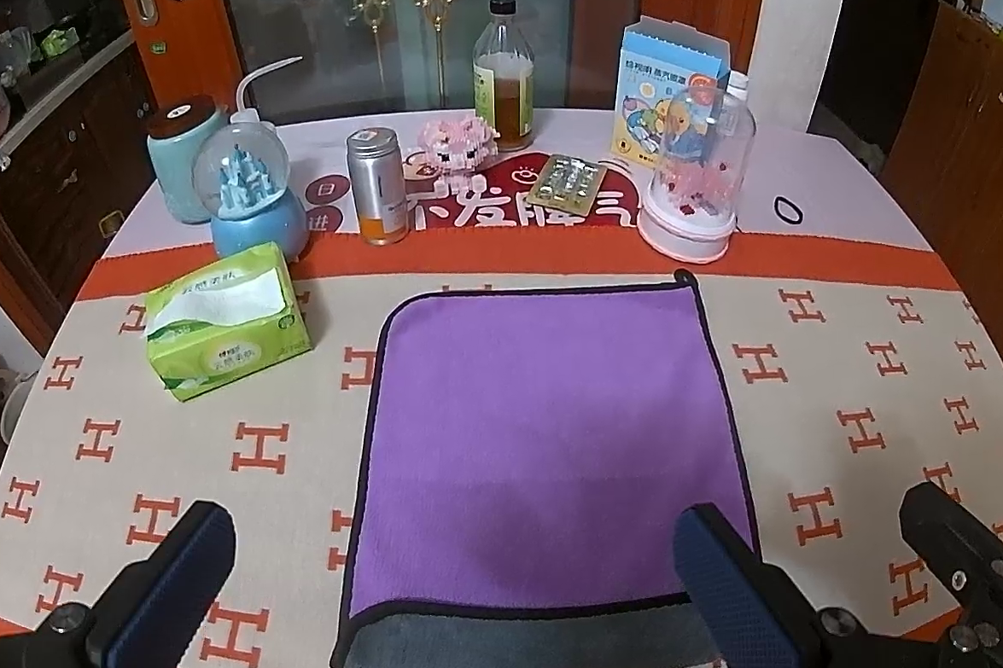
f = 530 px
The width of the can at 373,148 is 5.0 cm.
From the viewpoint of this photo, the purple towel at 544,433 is 38.4 cm away.
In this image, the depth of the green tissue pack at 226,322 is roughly 39.2 cm.
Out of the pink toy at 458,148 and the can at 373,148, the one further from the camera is the pink toy.
